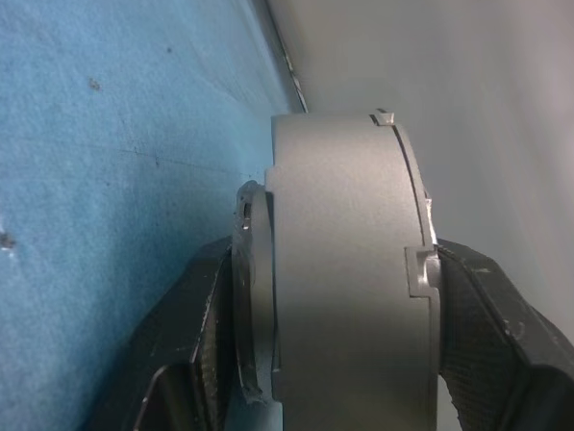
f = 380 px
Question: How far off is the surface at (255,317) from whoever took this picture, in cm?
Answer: 7.5 centimetres

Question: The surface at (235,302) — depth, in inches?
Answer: 3.2 inches

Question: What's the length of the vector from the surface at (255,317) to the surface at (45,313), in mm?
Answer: 36 millimetres

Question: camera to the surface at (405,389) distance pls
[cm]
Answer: 7.2 centimetres

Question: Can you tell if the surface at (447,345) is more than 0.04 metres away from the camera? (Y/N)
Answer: Y

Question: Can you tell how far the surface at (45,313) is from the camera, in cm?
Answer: 6.0 centimetres

